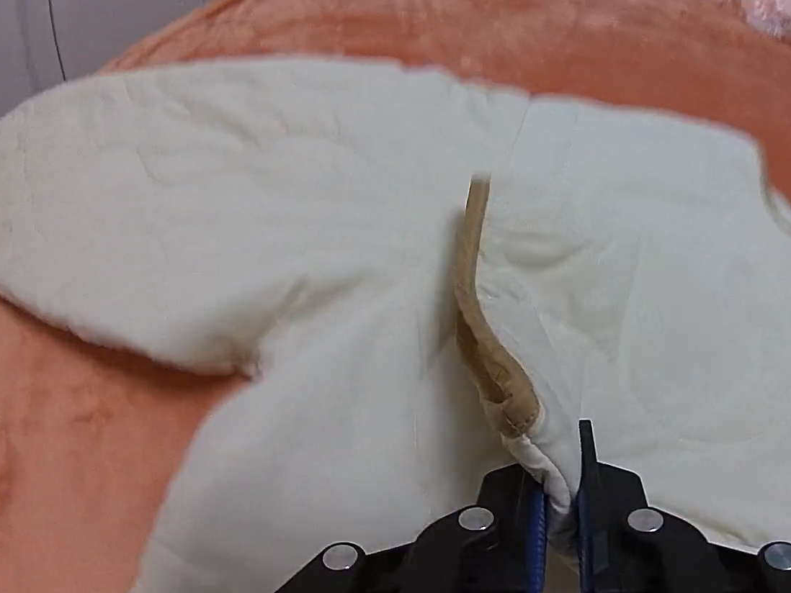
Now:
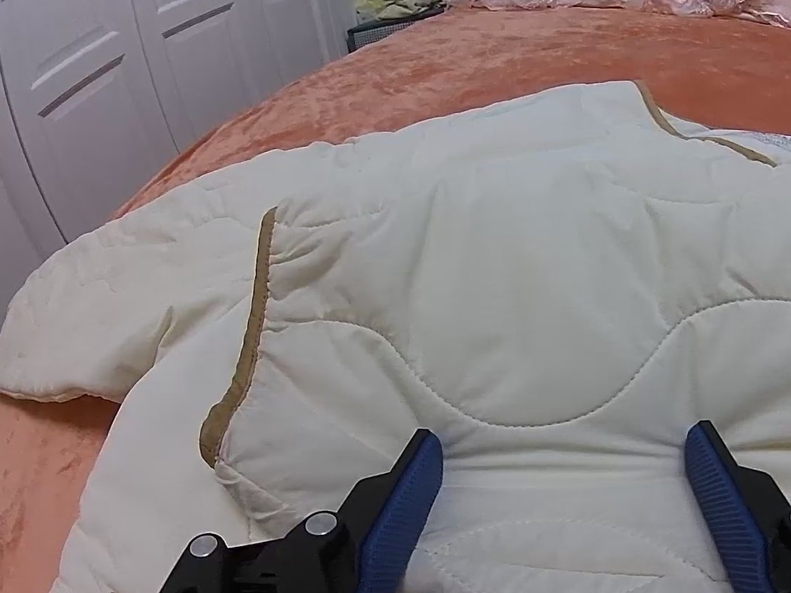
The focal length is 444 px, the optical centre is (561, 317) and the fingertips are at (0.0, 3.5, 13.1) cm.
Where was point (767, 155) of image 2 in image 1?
out of view
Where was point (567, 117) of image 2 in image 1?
[705, 170]
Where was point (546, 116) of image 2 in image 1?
[691, 163]
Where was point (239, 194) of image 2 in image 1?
[360, 119]
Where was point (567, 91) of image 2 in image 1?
[703, 135]
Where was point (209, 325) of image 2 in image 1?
[362, 308]
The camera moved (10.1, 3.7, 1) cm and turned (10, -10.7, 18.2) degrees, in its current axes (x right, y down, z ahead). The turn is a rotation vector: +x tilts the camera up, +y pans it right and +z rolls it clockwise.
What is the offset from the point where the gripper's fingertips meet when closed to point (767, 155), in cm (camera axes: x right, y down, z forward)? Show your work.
Same point in image 1: out of view, so can't triangulate
Depth ≈ 21.7 cm
Right of the camera ≈ 11.5 cm
Down from the camera ≈ -9.1 cm
Offset = (right, down, depth) - fingertips = (11.5, -9.1, 21.7) - (0.0, 3.5, 13.1) = (11.5, -12.6, 8.6) cm
Would the fingertips close on that exact spot? no
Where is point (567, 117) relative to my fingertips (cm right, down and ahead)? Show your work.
Same point in image 1: (705, 170)
Lens distortion: large, but it has little effect on this depth
Corrected for the turn = (705, 170) rotated by (-10, 10.7, -18.2) degrees = (748, 193)
Shift in x = 748 - 567 = 181 px
Pixels from centre = 748 - 561 = 187 px
Depth = (focal length * move right - pixels from centre * move ahead) / shift = (444 * 10.1 - 187 * 1) / 181 = (4484.4 - 187) / 181 = 4297.4 / 181 = 23.7 cm
Right of the camera ≈ 0.4 cm
Down from the camera ≈ -11.5 cm
Offset = (right, down, depth) - fingertips = (0.4, -11.5, 23.7) - (0.0, 3.5, 13.1) = (0.4, -15.0, 10.6) cm
Would the fingertips close on that exact spot? no
